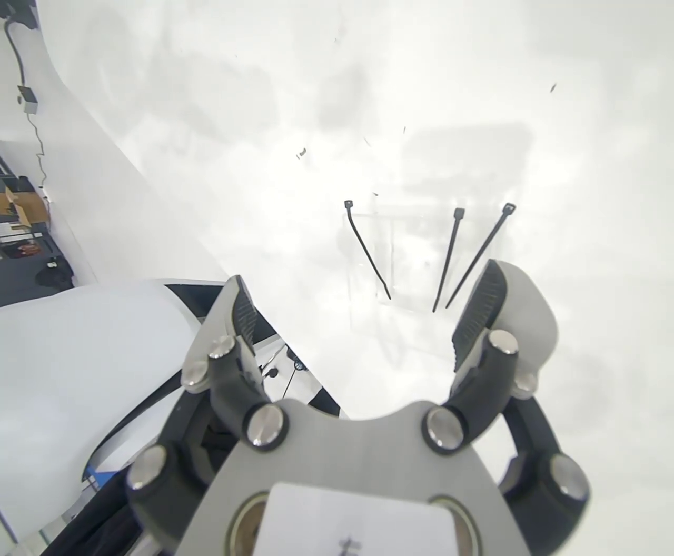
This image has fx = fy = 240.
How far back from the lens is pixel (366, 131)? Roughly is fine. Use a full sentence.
Along the camera's viewing axis, pixel (366, 131) is 166 millimetres out.
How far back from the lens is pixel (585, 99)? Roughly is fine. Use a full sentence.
Along the camera's viewing axis, pixel (585, 99) is 113 millimetres out.
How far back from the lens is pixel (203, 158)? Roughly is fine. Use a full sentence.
Along the camera's viewing axis, pixel (203, 158) is 258 millimetres out.
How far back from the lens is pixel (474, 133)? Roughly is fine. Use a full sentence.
Along the camera's viewing axis, pixel (474, 133) is 138 millimetres out.
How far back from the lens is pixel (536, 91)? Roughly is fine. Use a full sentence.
Along the camera's viewing axis, pixel (536, 91) is 120 millimetres out.
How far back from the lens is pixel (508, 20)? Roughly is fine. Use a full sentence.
Along the camera's viewing axis, pixel (508, 20) is 116 millimetres out.
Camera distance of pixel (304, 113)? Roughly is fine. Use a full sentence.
The distance between the camera and pixel (304, 113) comes out to 184 millimetres.
